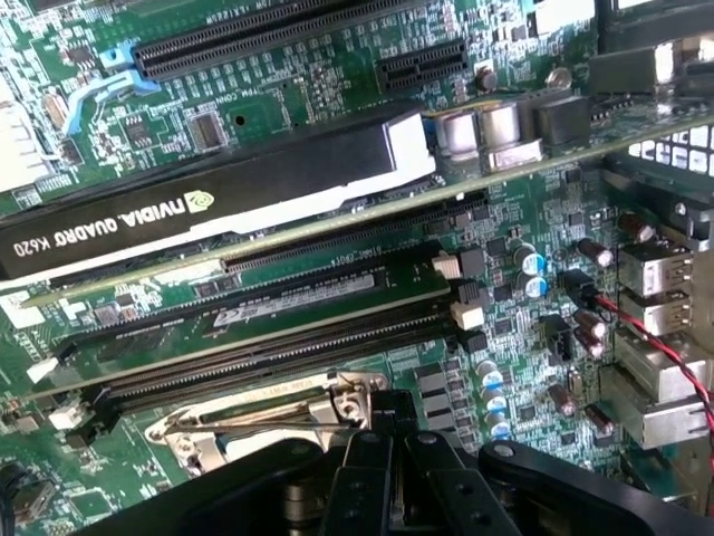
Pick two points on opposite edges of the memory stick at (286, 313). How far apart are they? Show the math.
Physical size ~ 13.9 cm
Opposite edges: (30, 377), (442, 275)
Size in pixels = sqrt((442 - 30)**2 + (377 - 275)**2) = 424 px
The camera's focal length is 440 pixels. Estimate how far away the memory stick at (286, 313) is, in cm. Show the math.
Distance from the camera = focal length * physical size / size in pixels = 440 * 13.9 / 424 = 14.4 cm
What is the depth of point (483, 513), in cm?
7.5
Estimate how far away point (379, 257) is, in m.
0.154
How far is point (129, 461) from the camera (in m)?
0.188
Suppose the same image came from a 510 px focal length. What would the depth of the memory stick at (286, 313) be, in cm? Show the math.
Distance from the camera = focal length * physical size / size in pixels = 510 * 13.9 / 424 = 16.7 cm
